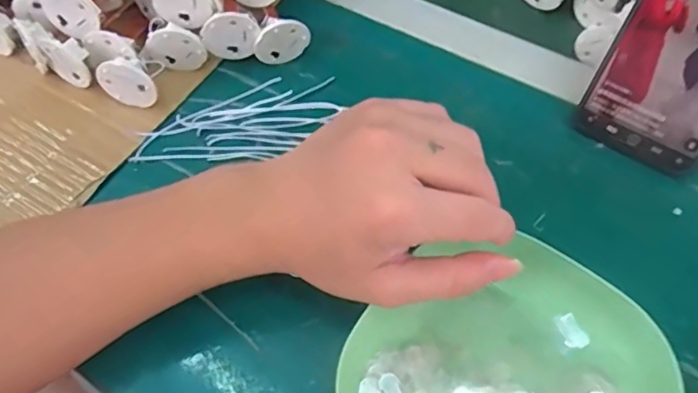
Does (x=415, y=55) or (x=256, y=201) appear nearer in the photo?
(x=256, y=201)

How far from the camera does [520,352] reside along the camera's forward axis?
0.985 ft

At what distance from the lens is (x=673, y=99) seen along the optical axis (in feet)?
1.11

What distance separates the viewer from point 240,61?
1.296ft

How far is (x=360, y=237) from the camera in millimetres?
232

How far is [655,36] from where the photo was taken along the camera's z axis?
33.3 cm

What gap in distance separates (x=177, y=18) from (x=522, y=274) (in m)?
0.27

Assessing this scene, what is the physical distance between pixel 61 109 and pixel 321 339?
0.794 ft

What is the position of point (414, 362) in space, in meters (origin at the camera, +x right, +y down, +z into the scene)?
(0.033, 0.084, 0.296)

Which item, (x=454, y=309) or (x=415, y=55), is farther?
(x=415, y=55)

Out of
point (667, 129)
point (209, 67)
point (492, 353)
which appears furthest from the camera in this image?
point (209, 67)

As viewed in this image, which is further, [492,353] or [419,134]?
[492,353]

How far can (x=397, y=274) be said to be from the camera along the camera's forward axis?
25.8 cm

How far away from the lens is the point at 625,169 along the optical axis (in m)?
0.36

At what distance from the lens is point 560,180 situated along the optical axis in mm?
353

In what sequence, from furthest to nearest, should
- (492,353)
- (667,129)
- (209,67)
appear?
(209,67) > (667,129) > (492,353)

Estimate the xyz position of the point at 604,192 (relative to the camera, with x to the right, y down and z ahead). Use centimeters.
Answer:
(15.6, -0.3, 35.1)

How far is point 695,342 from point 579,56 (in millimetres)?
206

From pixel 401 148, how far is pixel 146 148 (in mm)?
200

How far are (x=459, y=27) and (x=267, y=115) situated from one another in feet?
0.55

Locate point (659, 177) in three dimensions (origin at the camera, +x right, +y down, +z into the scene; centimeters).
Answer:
(19.1, -1.2, 35.3)

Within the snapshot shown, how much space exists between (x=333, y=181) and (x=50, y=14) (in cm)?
25.6

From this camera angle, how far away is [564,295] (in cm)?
30.7
